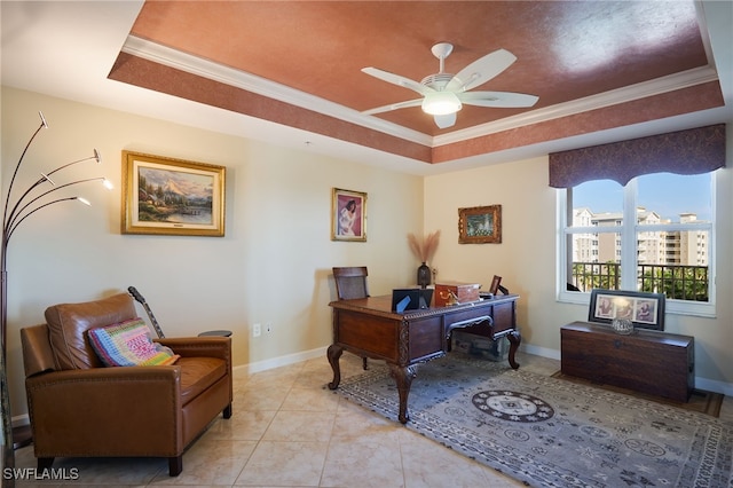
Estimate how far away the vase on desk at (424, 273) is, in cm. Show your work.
Edges: (424, 262), (424, 288)
Actual span ≈ 34.8 cm
Apparent span = 288 − 262 = 26 px
Focal length ≈ 350 px
Depth = focal length × actual span / apparent span = 350 × 34.8 / 26 = 468.5 cm
